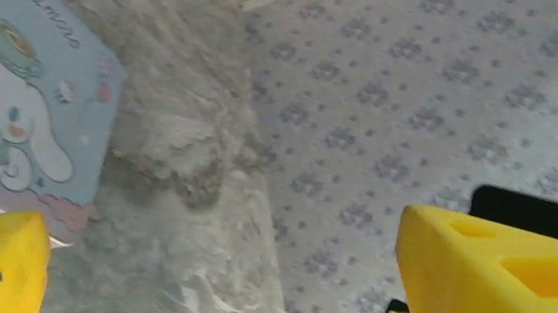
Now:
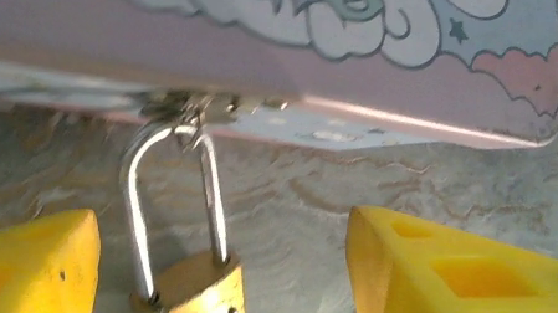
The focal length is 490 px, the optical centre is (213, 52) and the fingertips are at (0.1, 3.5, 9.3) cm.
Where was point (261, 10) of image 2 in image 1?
out of view
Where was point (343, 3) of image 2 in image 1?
out of view
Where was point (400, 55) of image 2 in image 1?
[8, 183]
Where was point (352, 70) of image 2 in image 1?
out of view
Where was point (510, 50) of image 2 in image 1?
[63, 198]
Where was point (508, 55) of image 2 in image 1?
[62, 200]
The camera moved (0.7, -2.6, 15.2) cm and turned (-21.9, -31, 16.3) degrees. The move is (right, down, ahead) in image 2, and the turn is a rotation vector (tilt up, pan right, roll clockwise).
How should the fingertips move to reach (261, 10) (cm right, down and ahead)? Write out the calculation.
Same point in image 1: out of view, so can't triangulate
Estimated depth ≈ 8.4 cm
Right of the camera = (x − centre x) × depth / focal length = (261 − 213) × 8.4 / 490 = 0.8 cm
Down from the camera = (y − centre y) × depth / focal length = (10 − 52) × 8.4 / 490 = -0.7 cm
Offset = (right, down, depth) − fingertips = (0.8, -0.7, 8.4) − (0.1, 3.5, 9.3) = (0.7, -4.2, -0.9) cm
Between the fingers? no
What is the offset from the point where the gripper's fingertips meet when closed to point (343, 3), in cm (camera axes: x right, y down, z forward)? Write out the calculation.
Same point in image 1: out of view, so can't triangulate
Estimated depth ≈ 9.3 cm
Right of the camera = (x − centre x) × depth / focal length = (343 − 213) × 9.3 / 490 = 2.5 cm
Down from the camera = (y − centre y) × depth / focal length = (3 − 52) × 9.3 / 490 = -0.9 cm
Offset = (right, down, depth) − fingertips = (2.5, -0.9, 9.3) − (0.1, 3.5, 9.3) = (2.4, -4.4, 0.0) cm
Between the fingers? no
